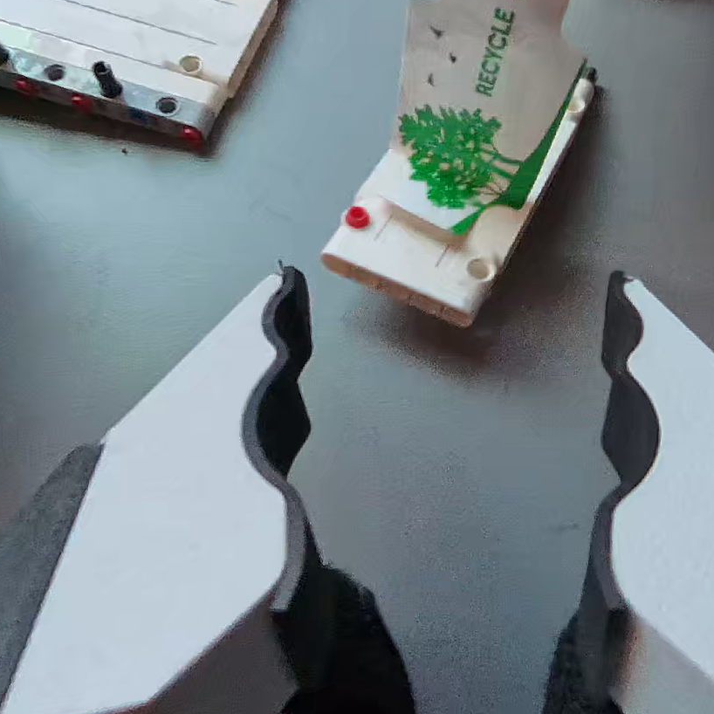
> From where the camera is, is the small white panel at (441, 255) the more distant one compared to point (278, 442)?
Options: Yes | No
Yes
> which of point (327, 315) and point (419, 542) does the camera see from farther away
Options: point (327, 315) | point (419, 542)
point (327, 315)
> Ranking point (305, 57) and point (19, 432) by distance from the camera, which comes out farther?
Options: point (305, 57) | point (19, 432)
point (305, 57)
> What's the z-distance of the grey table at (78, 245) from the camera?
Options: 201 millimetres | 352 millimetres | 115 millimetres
201 millimetres
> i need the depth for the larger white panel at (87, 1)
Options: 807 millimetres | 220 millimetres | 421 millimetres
220 millimetres
